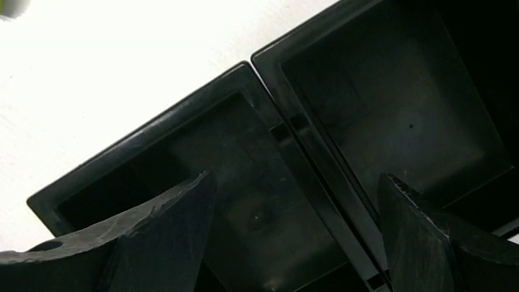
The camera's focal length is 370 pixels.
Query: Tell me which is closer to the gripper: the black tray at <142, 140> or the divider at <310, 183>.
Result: the divider
